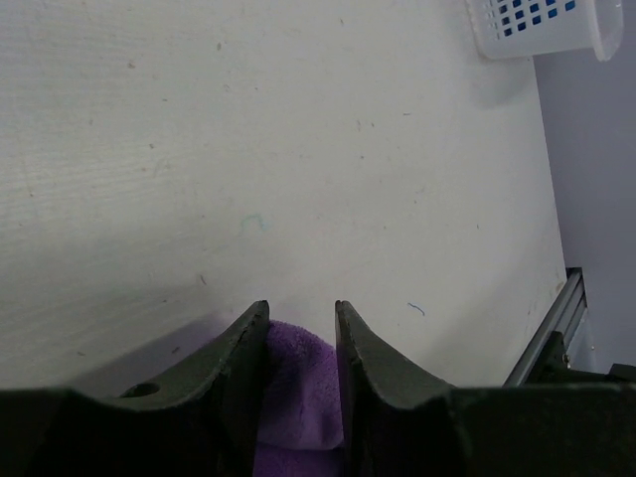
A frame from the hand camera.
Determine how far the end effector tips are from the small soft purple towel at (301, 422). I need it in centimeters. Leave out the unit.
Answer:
4.5
